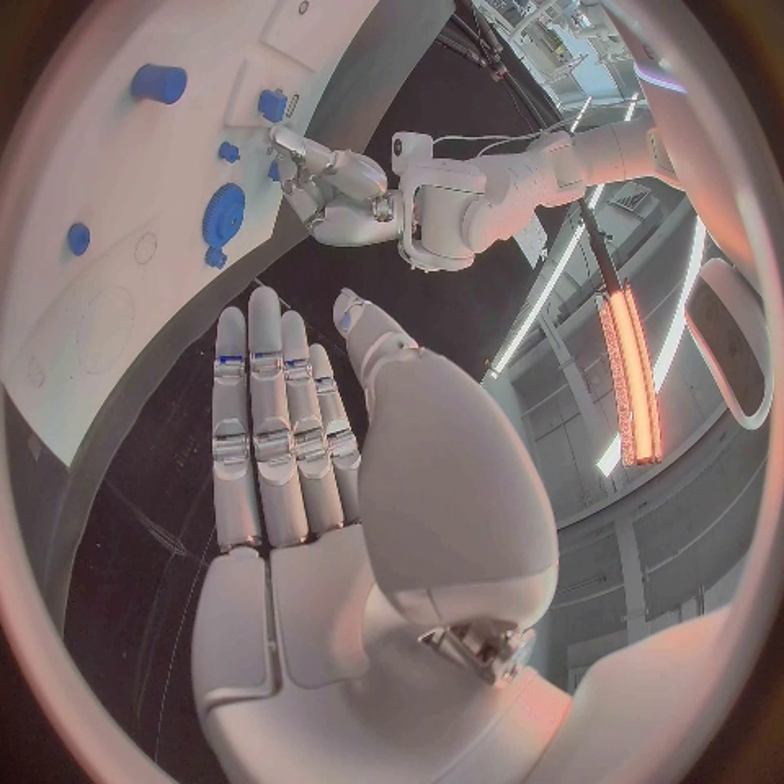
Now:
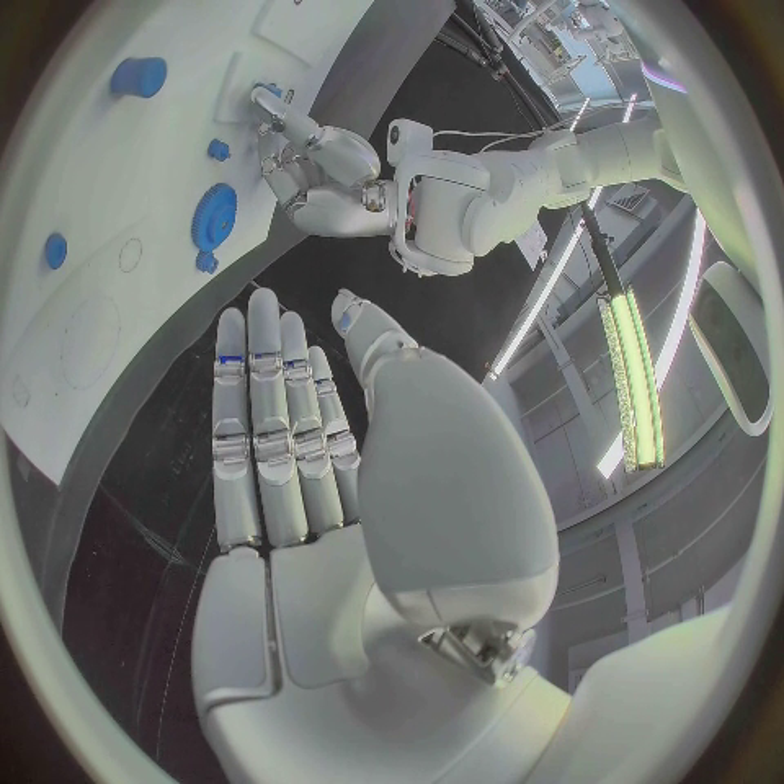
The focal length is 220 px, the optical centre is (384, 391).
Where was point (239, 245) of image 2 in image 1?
[246, 242]
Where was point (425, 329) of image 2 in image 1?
[426, 327]
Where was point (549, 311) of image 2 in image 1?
[551, 309]
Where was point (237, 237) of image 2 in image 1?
[245, 234]
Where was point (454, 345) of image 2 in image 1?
[455, 342]
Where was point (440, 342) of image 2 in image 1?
[440, 340]
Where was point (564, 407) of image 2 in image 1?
[565, 406]
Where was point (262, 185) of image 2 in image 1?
[268, 186]
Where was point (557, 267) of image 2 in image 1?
[559, 265]
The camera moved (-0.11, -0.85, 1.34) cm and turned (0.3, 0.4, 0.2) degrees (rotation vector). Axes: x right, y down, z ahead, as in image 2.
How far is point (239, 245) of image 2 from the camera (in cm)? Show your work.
Same point in image 1: (246, 242)
Lens distortion: too large to triangulate
Depth by eye ≈ 25.5 cm
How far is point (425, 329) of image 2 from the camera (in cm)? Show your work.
Same point in image 1: (426, 327)
Lens distortion: too large to triangulate
Depth by eye ≈ 107.6 cm
